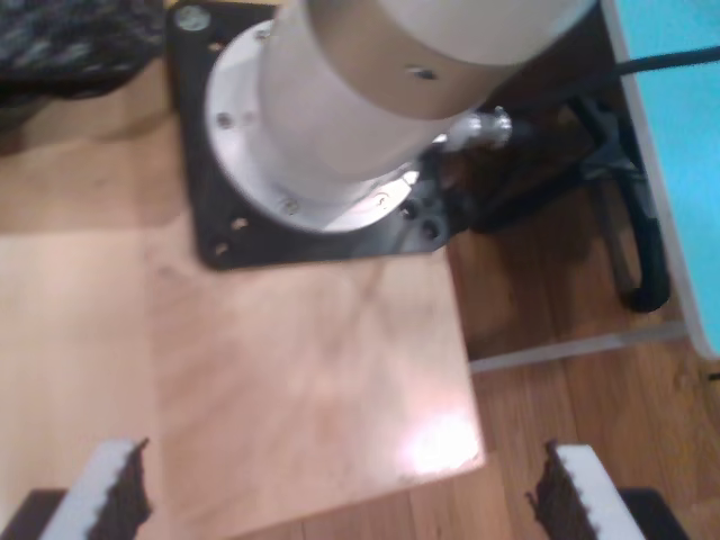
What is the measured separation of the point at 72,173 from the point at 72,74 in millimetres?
93

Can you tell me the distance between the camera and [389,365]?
0.379 m

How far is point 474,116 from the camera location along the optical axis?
15.09 inches

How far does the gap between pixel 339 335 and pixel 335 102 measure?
0.453ft

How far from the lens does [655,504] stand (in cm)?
12.2

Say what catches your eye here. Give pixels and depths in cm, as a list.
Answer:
- wooden tabletop (281, 370): 35.5 cm

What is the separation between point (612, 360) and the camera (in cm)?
135.4

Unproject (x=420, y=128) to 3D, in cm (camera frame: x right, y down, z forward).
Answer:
(2.4, -6.1, 28.5)

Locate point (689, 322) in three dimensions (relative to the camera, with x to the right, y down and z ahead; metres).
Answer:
(0.202, 0.029, 0.427)

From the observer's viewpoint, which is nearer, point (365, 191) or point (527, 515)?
point (365, 191)

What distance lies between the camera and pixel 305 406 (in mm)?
356

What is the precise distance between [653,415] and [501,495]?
1.279 feet

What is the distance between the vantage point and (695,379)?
143.0 cm

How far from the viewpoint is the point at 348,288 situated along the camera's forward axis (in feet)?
1.242

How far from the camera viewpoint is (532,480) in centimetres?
122.7

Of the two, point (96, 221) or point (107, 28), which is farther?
point (96, 221)

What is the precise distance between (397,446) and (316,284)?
3.85 inches

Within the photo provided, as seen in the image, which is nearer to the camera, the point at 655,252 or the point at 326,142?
the point at 326,142
